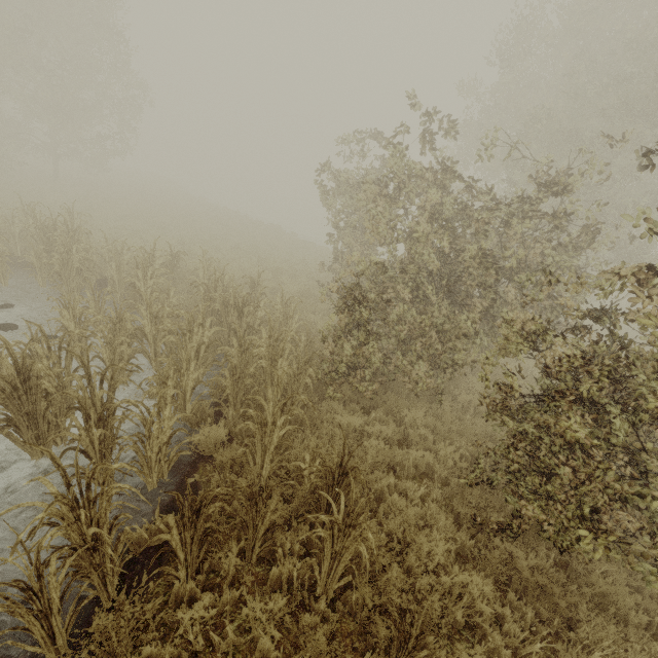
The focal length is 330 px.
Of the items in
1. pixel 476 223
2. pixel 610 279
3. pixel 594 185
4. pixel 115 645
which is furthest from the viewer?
pixel 594 185

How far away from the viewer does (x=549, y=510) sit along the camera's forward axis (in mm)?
4160

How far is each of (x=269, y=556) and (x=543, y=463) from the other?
3.62 meters

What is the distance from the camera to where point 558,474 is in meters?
4.24

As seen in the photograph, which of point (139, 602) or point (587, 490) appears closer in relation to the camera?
point (139, 602)

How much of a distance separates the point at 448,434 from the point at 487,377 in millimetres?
2887

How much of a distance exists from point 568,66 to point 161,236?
70.5ft

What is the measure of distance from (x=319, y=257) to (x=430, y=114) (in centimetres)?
1273

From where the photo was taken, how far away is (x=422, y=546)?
425 centimetres

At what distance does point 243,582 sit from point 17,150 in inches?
1301

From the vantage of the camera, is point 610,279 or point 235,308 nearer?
point 610,279

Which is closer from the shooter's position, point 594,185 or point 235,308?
point 235,308

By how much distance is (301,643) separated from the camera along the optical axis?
329cm

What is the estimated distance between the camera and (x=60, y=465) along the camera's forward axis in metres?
2.89

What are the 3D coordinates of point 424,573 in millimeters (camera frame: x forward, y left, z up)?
(4191, -1212, -3111)

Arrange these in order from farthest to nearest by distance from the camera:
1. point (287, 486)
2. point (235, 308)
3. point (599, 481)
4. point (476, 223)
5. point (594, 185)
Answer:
point (594, 185) → point (235, 308) → point (476, 223) → point (287, 486) → point (599, 481)

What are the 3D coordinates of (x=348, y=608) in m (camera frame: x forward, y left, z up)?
(3.79, -0.22, -3.22)

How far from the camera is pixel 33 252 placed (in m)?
9.15

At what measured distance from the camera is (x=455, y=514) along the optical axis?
17.4ft

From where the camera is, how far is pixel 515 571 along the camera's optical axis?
14.2ft

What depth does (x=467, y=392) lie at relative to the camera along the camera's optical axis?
27.8 feet

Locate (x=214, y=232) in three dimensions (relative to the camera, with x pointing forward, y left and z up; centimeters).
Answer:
(1955, 681, 571)
